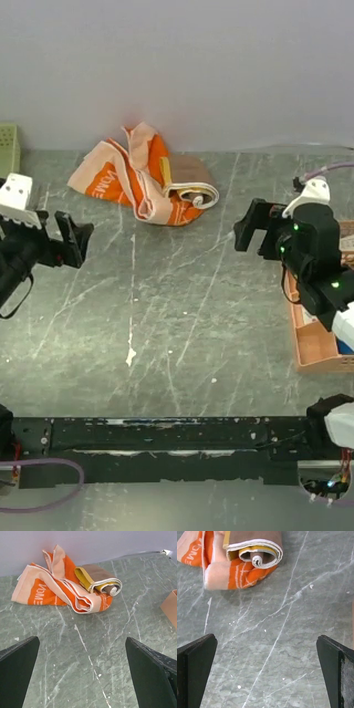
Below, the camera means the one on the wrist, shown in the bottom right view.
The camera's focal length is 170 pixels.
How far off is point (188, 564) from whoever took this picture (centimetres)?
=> Close to 50.8 cm.
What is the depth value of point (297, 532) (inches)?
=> Roughly 16.8 in.
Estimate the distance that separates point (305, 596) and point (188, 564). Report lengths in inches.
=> Approximately 14.1 in.
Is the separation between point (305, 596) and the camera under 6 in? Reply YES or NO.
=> NO
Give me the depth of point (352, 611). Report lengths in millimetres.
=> Roughly 331 mm.
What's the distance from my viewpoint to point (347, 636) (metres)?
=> Estimated at 0.322 m.
